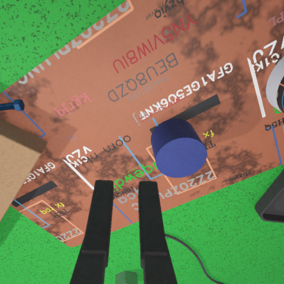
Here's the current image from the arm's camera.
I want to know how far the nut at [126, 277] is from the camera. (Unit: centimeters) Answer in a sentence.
The nut at [126, 277] appears at a camera distance of 35 centimeters.
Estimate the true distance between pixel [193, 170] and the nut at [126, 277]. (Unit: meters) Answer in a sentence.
The nut at [126, 277] lies at a distance from pixel [193, 170] of about 0.27 meters.
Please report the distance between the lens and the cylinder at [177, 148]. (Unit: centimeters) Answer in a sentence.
The cylinder at [177, 148] sits 18 centimeters from the camera.
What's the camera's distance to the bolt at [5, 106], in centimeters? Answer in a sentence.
Seen from the camera, the bolt at [5, 106] lies at a depth of 17 centimeters.
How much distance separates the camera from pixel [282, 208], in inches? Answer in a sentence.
From the viewpoint of this photo, pixel [282, 208] is 11 inches away.
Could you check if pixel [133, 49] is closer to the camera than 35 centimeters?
Yes.
